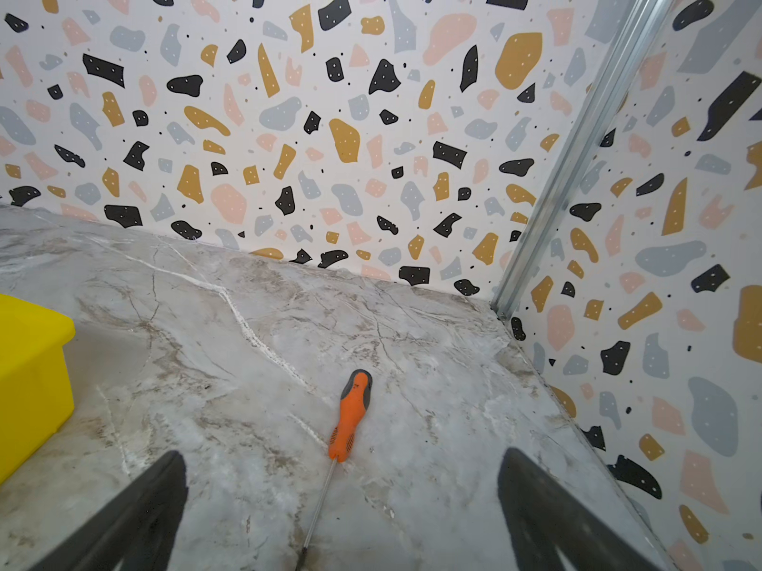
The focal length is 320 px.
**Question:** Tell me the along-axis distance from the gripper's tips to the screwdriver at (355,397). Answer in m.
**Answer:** approx. 0.148 m

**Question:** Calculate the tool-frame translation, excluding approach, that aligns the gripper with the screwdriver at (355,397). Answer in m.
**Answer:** 0.008 m to the right / 0.121 m down

